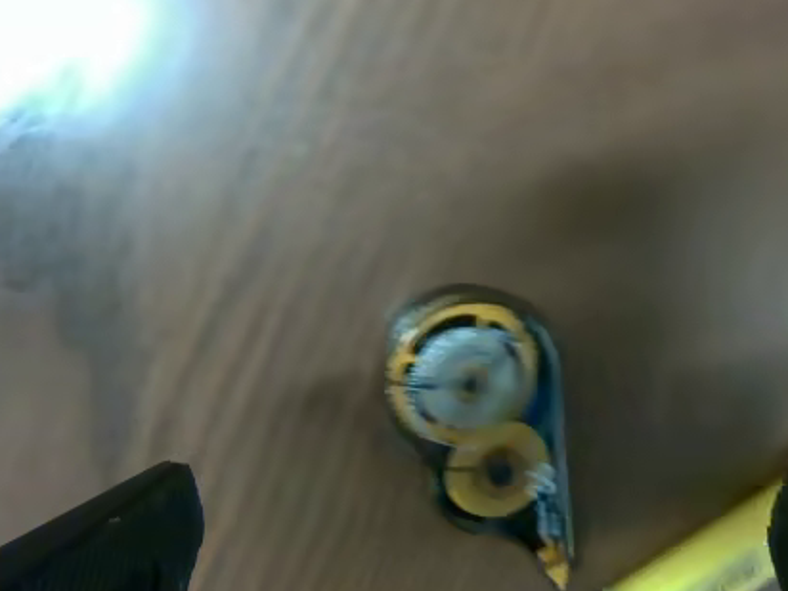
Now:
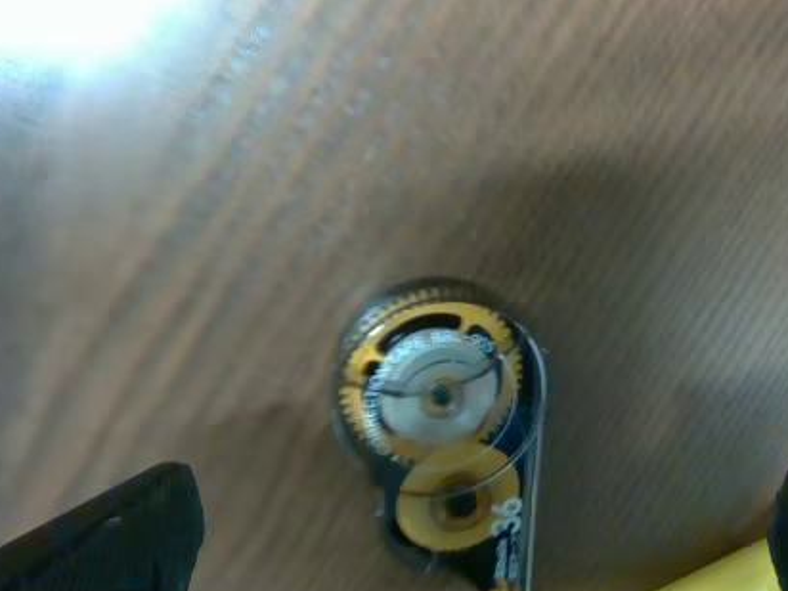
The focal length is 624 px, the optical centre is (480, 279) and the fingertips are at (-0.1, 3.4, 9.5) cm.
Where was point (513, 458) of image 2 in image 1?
[539, 430]
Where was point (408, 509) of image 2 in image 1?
[455, 483]
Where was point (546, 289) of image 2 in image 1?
[549, 282]
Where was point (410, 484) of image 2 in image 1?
[454, 462]
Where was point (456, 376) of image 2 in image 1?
[481, 365]
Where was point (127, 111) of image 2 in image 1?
[186, 189]
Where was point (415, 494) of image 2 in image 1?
[460, 470]
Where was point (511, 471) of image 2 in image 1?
[539, 441]
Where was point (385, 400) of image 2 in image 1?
[423, 393]
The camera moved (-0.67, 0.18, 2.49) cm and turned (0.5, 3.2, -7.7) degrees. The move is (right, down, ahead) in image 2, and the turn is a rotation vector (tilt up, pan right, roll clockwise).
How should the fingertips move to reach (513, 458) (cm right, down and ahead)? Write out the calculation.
Same point in image 1: (539, 430)
Lens distortion: small
With the camera's turn undone = (539, 430) rotated by (-0.5, -3.2, 7.7) degrees = (483, 440)
Parallax in x = 483 - 513 = -30 px
Pixels from centre = 483 - 480 = 3 px
Depth = (focal length * move right - pixels from centre * move ahead) / parallax = (624 * (-0.67) - 3 * 2.49) / (-30) = (-418.08 - 7.47) / (-30) = -425.55 / (-30) = 14.2 cm
Right of the camera = (x - centre x) * depth / focal length = (513 - 480) * 14.2 / 624 = 0.8 cm
Down from the camera = (y - centre y) * depth / focal length = (458 - 279) * 14.2 / 624 = 4.1 cm
Offset = (right, down, depth) - fingertips = (0.8, 4.1, 14.2) - (-0.1, 3.4, 9.5) = (0.9, 0.7, 4.7) cm
Between the fingers? no
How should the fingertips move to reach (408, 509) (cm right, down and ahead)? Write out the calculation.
Same point in image 1: (455, 483)
Lens distortion: small
With the camera's turn undone = (455, 483) rotated by (-0.5, -3.2, 7.7) degrees = (392, 482)
Parallax in y = 482 - 509 = -27 px
Pixels from centre = 482 - 279 = 203 px
Depth = (focal length * move down - pixels from centre * move ahead) / parallax = (624 * 0.18 - 203 * 2.49) / (-27) = (112.32 - 505.47) / (-27) = -393.15 / (-27) = 14.6 cm
Right of the camera = (x - centre x) * depth / focal length = (408 - 480) * 14.6 / 624 = -1.7 cm
Down from the camera = (y - centre y) * depth / focal length = (509 - 279) * 14.6 / 624 = 5.4 cm
Offset = (right, down, depth) - fingertips = (-1.7, 5.4, 14.6) - (-0.1, 3.4, 9.5) = (-1.6, 2.0, 5.1) cm
Between the fingers? no
